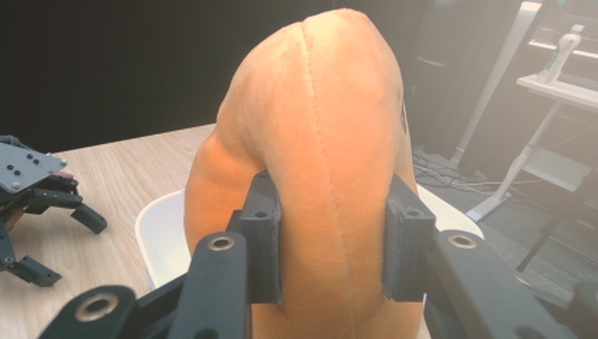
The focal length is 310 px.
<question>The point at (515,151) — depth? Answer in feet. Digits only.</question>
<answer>5.8</answer>
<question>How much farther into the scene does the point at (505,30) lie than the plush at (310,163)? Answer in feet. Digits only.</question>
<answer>5.2</answer>
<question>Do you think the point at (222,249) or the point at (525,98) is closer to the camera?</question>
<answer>point at (222,249)</answer>
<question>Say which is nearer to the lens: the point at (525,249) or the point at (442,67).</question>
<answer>point at (525,249)</answer>
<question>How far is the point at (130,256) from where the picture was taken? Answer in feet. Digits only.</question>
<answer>1.2</answer>
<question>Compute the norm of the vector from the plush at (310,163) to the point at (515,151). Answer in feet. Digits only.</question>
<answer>6.9</answer>
